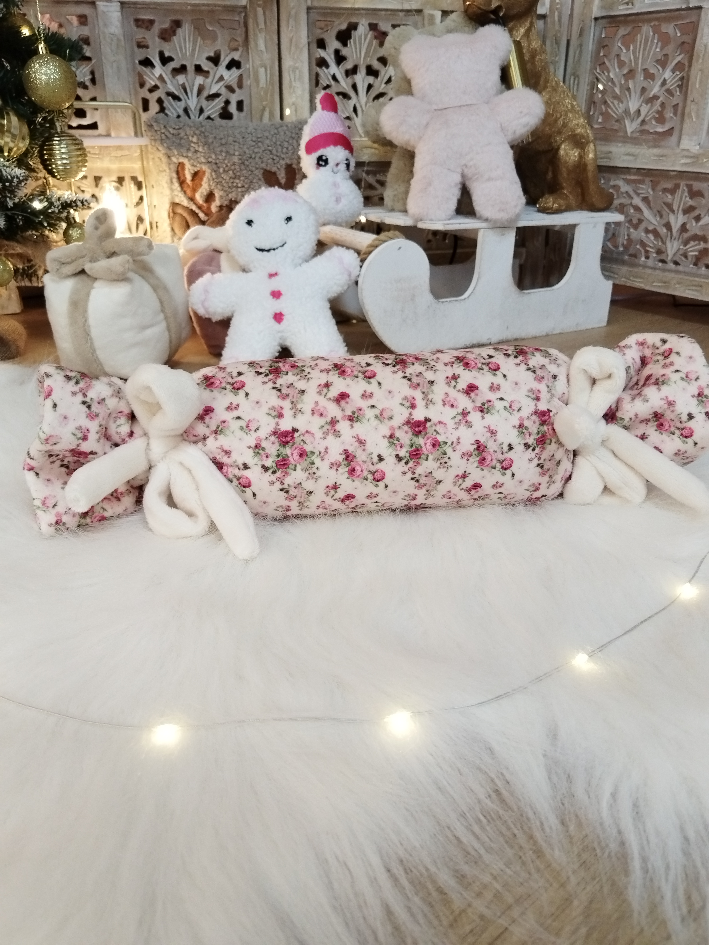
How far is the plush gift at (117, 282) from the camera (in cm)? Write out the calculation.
Opposite edges: (104, 206), (104, 375)
True size ≈ 20.3 cm
Size in the image = 375 - 206 = 169 px
Focal length ≈ 710 px
Depth = focal length * true size / size in the image = 710 * 20.3 / 169 = 85.3 cm
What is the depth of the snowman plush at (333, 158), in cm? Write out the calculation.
Opposite edges: (322, 92), (348, 226)
True size ≈ 19.0 cm
Size in the image = sqrt((348 - 322)^2 + (226 - 92)^2) = 136 px
Depth = focal length * true size / size in the image = 710 * 19.0 / 136 = 99.2 cm
